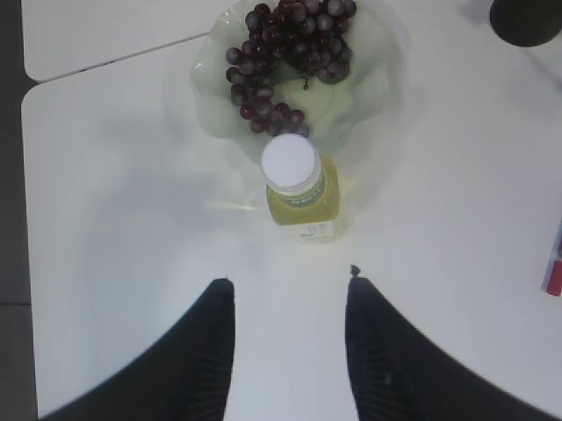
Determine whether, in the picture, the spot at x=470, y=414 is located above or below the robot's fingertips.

Below.

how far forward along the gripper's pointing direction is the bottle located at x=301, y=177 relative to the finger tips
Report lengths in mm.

About 170 mm.

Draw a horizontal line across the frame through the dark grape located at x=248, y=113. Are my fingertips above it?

Nope.

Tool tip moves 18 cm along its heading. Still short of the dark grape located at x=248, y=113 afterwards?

Yep.

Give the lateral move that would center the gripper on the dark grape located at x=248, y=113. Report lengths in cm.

4.3 cm to the left.

